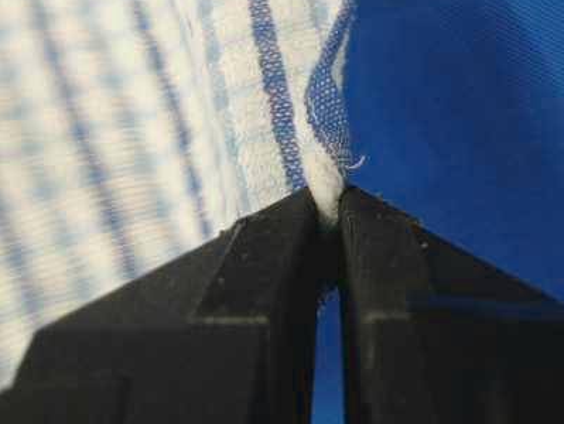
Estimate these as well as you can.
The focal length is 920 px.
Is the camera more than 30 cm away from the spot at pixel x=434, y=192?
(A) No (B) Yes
(A) No
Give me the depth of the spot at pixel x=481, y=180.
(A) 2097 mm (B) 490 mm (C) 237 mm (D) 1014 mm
(C) 237 mm
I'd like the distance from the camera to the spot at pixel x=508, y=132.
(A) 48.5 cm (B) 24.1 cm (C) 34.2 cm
(B) 24.1 cm
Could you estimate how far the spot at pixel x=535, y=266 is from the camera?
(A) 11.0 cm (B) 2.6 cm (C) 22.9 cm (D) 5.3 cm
(C) 22.9 cm
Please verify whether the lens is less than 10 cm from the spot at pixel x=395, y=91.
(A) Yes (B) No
(B) No
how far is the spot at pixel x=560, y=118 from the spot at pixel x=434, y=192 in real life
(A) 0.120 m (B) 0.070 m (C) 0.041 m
(C) 0.041 m
